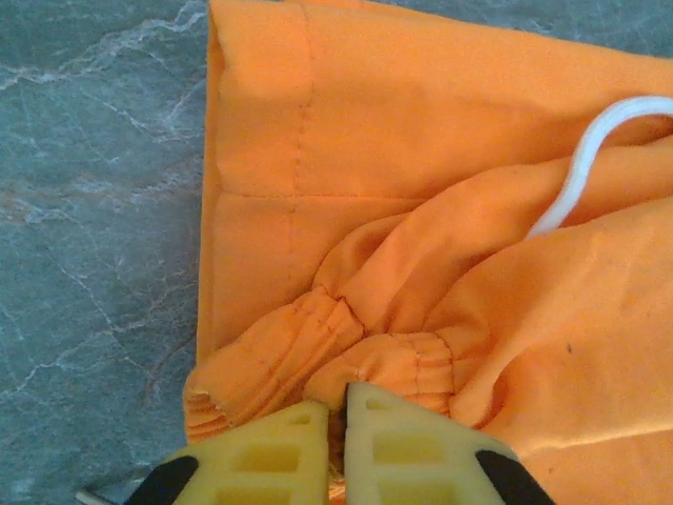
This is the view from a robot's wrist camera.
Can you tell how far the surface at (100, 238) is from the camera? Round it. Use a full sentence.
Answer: The depth at the surface at (100, 238) is 4 inches.
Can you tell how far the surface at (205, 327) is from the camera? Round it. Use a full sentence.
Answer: The depth at the surface at (205, 327) is 4 inches.
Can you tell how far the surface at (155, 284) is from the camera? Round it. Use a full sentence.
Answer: The depth at the surface at (155, 284) is 4 inches.
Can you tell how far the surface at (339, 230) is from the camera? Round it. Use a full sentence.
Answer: The depth at the surface at (339, 230) is 4 inches.
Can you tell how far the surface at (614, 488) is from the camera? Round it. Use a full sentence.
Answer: The depth at the surface at (614, 488) is 5 inches.
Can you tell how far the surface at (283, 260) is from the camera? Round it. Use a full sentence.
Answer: The depth at the surface at (283, 260) is 4 inches.
